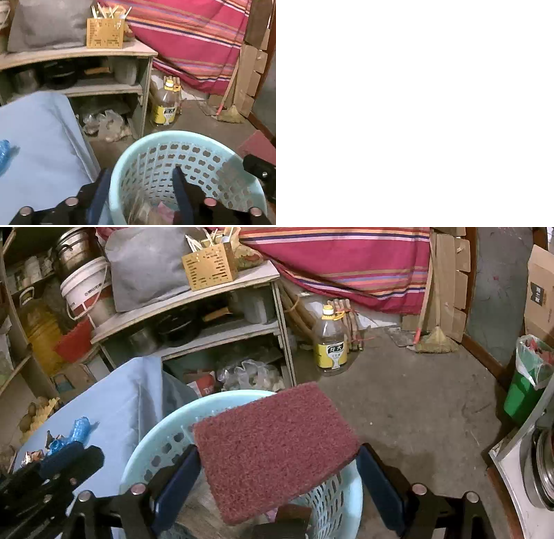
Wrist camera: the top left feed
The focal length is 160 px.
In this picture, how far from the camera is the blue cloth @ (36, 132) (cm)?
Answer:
27.2 centimetres
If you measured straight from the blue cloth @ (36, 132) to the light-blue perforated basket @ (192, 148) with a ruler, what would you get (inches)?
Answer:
12.3 inches
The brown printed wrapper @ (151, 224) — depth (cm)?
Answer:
26.4 centimetres
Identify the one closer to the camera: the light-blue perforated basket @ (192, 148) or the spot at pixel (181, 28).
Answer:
the light-blue perforated basket @ (192, 148)
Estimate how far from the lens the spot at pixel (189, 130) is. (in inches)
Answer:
44.8 inches
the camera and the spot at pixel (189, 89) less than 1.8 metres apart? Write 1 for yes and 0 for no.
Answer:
1
